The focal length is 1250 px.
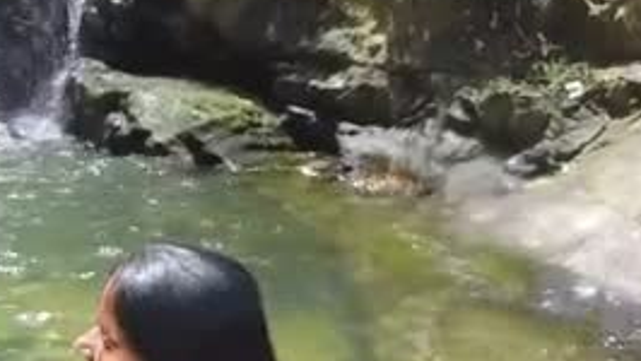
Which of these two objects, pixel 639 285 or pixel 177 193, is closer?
pixel 639 285

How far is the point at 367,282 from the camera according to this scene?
7565mm

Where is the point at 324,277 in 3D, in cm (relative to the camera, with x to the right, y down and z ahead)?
(2, 60, 767)

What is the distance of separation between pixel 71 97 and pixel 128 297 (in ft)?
35.4

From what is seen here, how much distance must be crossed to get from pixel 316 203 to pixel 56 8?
533 cm

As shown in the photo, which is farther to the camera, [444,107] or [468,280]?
[444,107]

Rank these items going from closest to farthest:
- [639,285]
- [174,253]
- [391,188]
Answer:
[174,253]
[639,285]
[391,188]

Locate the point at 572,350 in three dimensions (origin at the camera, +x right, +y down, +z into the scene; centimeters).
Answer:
(129, 87, 643)

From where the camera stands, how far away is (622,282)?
7123 mm

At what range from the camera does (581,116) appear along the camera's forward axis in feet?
30.2

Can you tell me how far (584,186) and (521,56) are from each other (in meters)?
1.93

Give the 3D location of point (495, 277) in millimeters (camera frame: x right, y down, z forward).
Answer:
(1046, 587, 7523)

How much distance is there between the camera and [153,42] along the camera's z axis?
1274cm

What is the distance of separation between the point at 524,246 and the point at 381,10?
368 cm

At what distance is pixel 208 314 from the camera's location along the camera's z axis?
71.6 inches

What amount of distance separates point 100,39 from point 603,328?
25.0 ft

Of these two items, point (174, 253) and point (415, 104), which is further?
point (415, 104)

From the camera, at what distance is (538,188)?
28.4ft

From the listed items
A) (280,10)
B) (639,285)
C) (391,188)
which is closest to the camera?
(639,285)

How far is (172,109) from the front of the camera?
37.6ft

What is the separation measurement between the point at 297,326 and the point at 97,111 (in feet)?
18.2

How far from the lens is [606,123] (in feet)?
29.6

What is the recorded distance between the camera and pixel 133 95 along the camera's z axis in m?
11.7
